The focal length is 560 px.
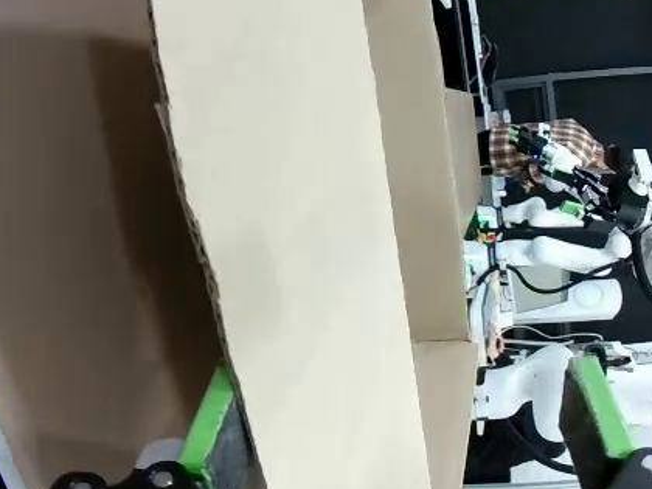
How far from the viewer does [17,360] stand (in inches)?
6.43

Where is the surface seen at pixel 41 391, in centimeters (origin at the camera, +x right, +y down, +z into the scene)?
(-9.8, 5.0, 17.2)

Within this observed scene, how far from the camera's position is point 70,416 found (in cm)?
18.3

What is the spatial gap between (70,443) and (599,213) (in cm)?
95.4

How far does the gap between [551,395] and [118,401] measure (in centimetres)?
108.8

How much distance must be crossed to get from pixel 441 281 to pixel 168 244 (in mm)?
369

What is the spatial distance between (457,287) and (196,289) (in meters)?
0.371

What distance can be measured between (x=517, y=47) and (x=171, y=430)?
4.859 m

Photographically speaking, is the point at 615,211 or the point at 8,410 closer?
the point at 8,410

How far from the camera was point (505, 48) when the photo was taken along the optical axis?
14.658ft

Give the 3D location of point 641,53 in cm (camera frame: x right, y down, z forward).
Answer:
(267.7, -163.0, 408.2)

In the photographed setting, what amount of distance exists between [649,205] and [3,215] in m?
1.019

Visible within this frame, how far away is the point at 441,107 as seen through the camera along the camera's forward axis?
0.552 m

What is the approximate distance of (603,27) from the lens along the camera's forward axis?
13.566 ft

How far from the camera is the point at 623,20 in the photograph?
4.059 meters

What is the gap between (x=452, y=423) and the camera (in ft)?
1.435

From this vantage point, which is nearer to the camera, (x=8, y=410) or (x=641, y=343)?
(x=8, y=410)

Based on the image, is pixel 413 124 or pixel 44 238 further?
pixel 413 124

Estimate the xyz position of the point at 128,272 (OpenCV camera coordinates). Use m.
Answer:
(-0.081, 0.012, 0.221)

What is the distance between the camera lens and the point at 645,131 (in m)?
4.265

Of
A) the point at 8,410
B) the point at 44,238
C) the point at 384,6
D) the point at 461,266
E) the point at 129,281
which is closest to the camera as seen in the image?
the point at 8,410

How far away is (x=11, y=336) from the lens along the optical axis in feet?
0.533

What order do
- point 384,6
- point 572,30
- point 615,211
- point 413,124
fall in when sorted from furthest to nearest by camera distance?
point 572,30
point 615,211
point 413,124
point 384,6
